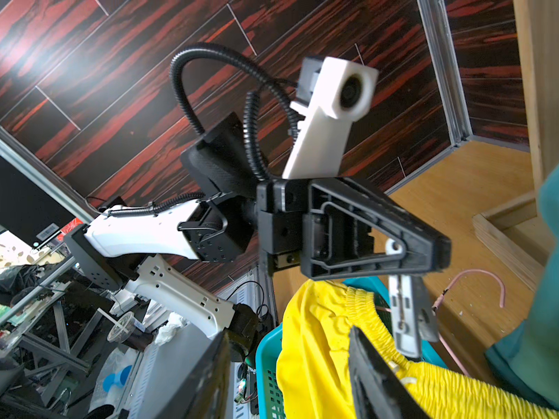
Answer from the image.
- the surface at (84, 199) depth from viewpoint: 0.666 m
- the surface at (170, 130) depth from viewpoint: 0.624 m
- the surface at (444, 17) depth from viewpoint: 0.565 m
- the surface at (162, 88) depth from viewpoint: 0.582 m
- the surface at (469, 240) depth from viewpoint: 0.471 m
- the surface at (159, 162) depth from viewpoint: 0.654 m
